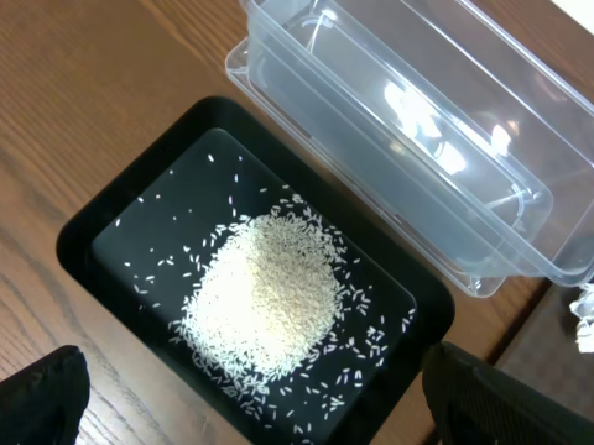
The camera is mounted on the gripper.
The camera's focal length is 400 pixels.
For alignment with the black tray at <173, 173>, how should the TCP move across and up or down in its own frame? 6.9 centimeters left, then 4.4 centimeters down
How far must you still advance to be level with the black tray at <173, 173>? 26.4 centimeters
